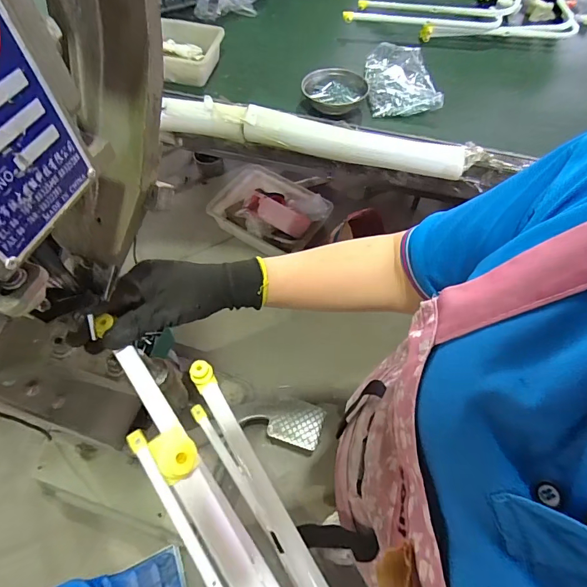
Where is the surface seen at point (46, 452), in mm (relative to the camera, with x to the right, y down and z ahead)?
(-723, 461, 1221)

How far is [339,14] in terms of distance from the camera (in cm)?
142.2

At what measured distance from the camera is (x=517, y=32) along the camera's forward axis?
1106 millimetres

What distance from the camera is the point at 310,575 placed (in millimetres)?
317

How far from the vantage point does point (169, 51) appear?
880 millimetres

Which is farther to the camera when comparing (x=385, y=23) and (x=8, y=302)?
(x=385, y=23)

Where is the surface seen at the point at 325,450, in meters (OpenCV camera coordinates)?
(0.112, 0.517, 1.349)

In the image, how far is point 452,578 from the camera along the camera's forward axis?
0.201 metres

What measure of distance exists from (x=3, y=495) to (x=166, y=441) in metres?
1.401

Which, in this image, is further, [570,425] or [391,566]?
[391,566]

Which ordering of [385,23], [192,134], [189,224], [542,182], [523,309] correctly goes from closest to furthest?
1. [523,309]
2. [542,182]
3. [192,134]
4. [385,23]
5. [189,224]

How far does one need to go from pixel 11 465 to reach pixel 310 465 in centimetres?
93.3

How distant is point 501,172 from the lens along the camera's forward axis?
81.2cm

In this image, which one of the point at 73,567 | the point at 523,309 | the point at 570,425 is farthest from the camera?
the point at 73,567

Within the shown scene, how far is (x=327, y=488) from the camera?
1277mm

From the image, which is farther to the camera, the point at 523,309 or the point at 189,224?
the point at 189,224

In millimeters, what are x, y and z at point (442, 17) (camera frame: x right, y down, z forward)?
(455, -842, 1080)

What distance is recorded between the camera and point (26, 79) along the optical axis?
0.532ft

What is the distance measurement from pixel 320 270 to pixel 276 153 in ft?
2.049

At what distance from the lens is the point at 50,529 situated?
1211 mm

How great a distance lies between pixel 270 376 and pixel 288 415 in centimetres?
21.2

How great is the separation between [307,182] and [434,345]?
72.11 inches

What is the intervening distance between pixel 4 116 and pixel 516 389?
26.4 cm
